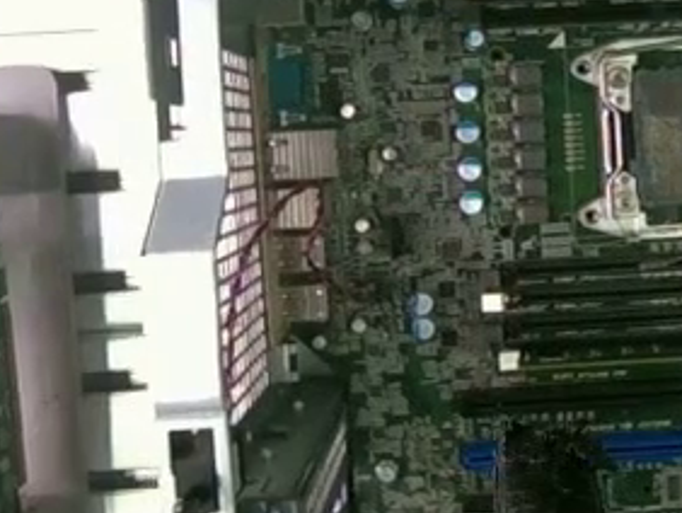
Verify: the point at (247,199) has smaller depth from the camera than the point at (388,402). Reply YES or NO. YES
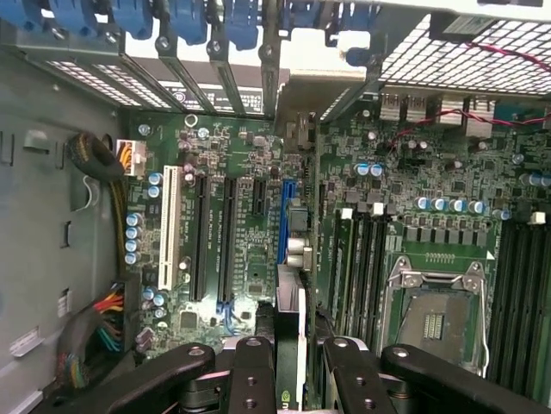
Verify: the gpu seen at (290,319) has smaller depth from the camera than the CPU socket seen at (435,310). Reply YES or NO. YES
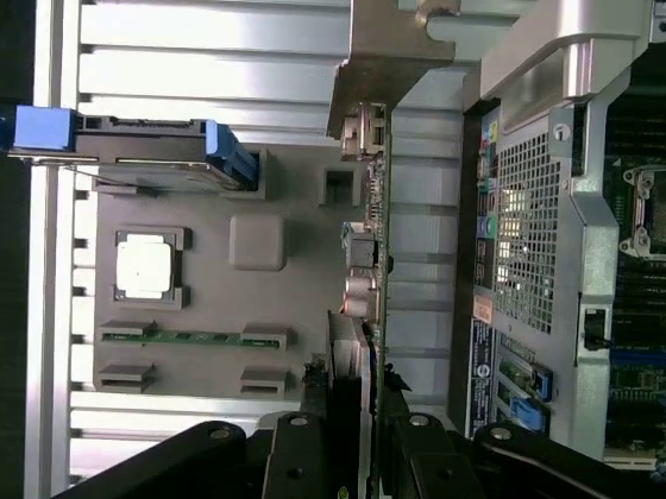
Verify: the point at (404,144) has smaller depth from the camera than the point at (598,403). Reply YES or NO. NO
